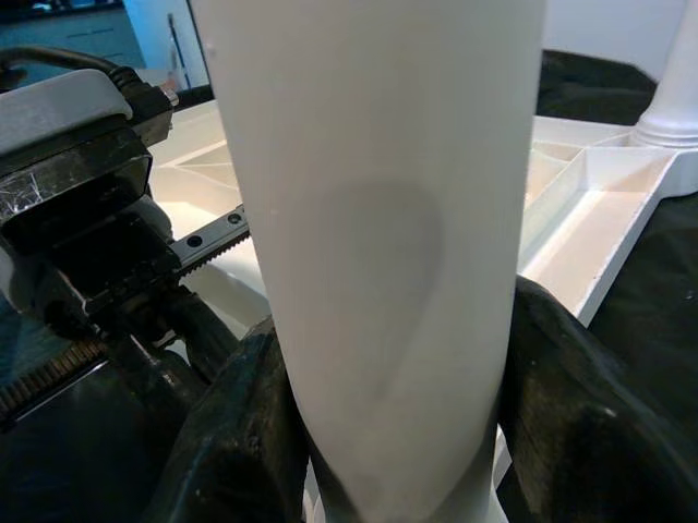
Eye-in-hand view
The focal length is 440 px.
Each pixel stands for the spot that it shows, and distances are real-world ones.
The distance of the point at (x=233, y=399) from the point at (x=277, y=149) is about 3.4 centimetres.
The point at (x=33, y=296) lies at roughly 14.1 centimetres from the camera.
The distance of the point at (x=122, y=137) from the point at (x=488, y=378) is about 10.8 centimetres.
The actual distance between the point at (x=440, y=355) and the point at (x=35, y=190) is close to 10.1 centimetres.
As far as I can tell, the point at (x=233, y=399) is 6.0 centimetres from the camera.
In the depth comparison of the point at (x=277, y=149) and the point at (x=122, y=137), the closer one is the point at (x=277, y=149).
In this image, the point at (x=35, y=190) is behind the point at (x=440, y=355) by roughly 4.5 centimetres.
